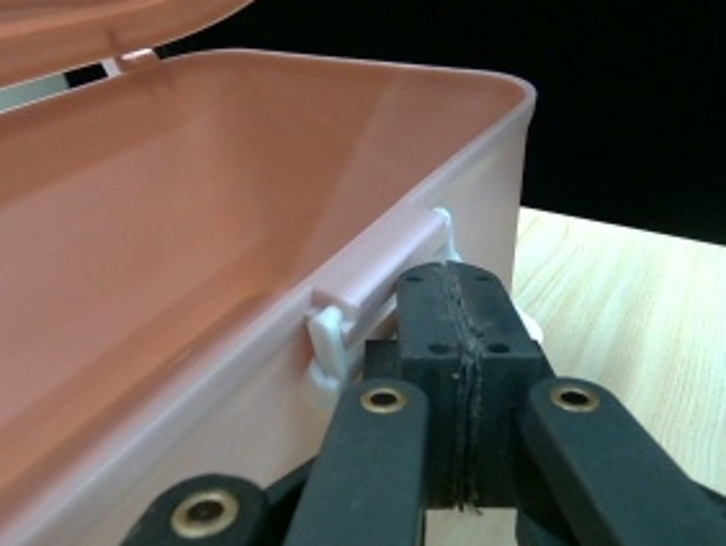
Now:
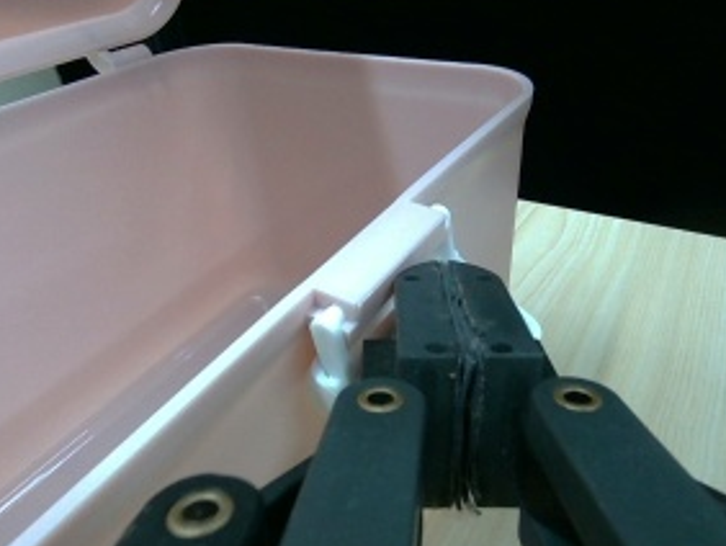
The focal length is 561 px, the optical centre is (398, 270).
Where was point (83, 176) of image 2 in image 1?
[88, 177]
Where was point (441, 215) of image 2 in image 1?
[442, 217]
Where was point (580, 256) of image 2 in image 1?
[582, 264]
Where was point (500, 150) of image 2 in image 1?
[502, 156]
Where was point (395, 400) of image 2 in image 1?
[398, 401]
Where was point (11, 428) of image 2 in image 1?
[11, 428]
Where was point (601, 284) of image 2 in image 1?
[603, 291]
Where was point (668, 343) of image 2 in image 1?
[670, 351]
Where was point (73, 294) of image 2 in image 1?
[76, 295]
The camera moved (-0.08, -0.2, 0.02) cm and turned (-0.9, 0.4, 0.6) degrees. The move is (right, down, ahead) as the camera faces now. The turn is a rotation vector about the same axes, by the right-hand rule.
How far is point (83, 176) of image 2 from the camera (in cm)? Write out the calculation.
In image 1: (88, 177)
Lens distortion: small
Without the rotation = (88, 177) rotated by (0.9, -0.4, -0.6) degrees = (81, 171)
Disparity in y = 171 - 176 = -5 px, too small to triangulate
Estimated depth ≈ 21.1 cm
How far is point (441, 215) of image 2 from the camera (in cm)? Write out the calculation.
In image 1: (442, 217)
Lens distortion: small
Without the rotation = (442, 217) rotated by (0.9, -0.4, -0.6) degrees = (438, 208)
Disparity in y = 208 - 215 = -7 px, too small to triangulate
Estimated depth ≈ 10.3 cm
